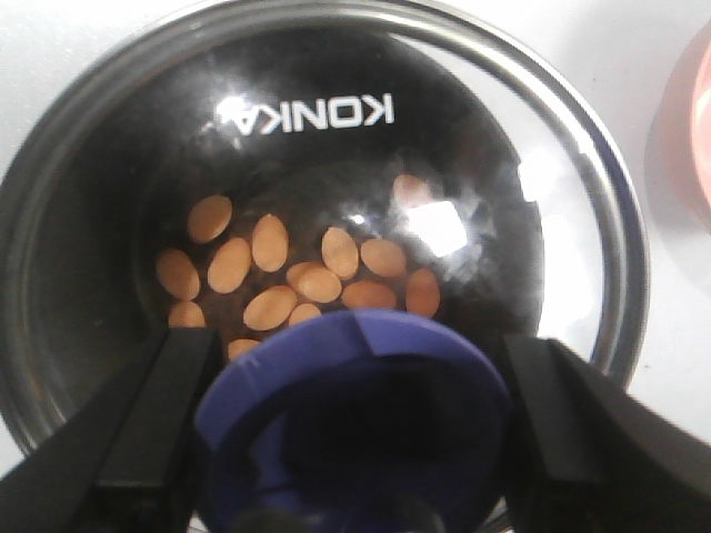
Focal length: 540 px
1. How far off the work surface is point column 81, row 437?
18.8 cm
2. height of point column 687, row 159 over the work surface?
4.7 cm
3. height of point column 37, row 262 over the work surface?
8.4 cm
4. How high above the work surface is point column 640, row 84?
0.0 cm
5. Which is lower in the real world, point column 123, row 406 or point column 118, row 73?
Point column 118, row 73
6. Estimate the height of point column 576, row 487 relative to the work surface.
19.6 cm
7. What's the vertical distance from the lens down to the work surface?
26.5 cm
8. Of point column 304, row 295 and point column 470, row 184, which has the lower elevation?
Point column 304, row 295
